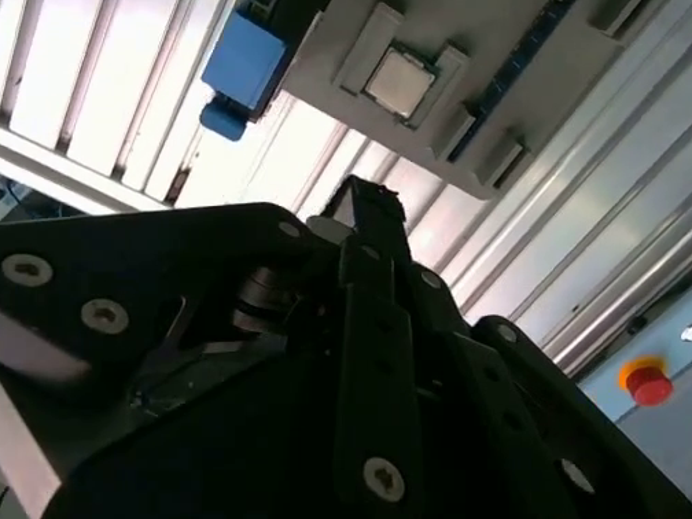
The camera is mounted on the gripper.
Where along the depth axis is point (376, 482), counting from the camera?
That's 6.7 centimeters.
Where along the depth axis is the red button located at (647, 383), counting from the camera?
That's 40.4 centimeters.
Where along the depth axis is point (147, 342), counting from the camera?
That's 7.6 centimeters.
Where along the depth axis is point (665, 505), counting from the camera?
That's 9.0 centimeters.
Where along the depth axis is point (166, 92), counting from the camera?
That's 34.6 centimeters.
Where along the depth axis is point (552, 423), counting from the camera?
That's 10.6 centimeters.
